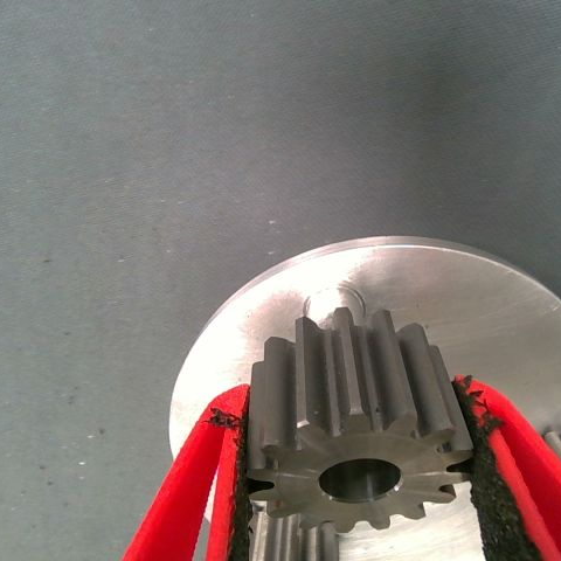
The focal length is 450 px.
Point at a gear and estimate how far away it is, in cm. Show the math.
Pixel: (359, 437)
Endpoints: (249, 420), (463, 420)
Apparent size = 463 - 249 = 214 px
Real size ≈ 3.9 cm
Distance = focal length × real size / apparent size = 450 × 3.9 / 214 = 8.2 cm
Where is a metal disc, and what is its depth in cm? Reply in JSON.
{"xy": [501, 330], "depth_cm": 12.7}
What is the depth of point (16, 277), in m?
0.134
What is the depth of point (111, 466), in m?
0.161
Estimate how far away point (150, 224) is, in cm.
12.7
